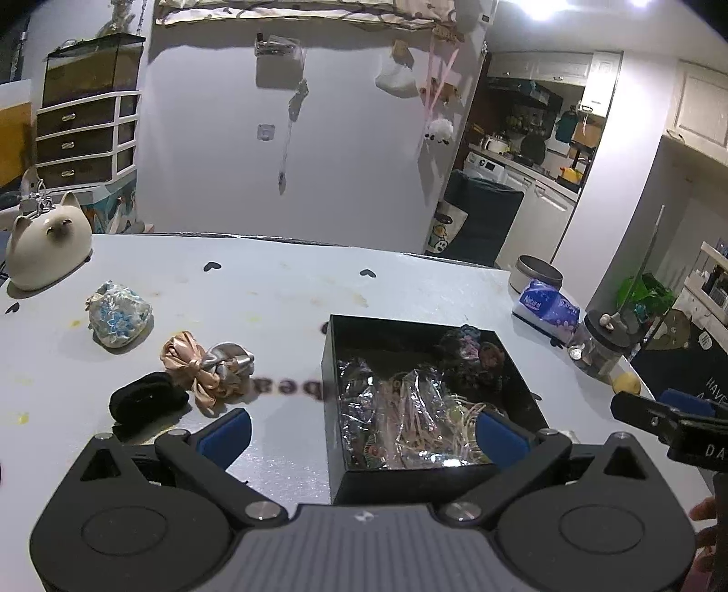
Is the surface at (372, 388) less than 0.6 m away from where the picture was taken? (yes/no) Yes.
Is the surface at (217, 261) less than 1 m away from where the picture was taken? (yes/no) Yes.
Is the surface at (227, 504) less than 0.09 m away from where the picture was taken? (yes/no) Yes.
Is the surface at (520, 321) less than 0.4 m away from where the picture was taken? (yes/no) No.
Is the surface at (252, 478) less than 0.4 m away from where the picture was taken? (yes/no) Yes.
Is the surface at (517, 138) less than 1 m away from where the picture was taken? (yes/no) No.
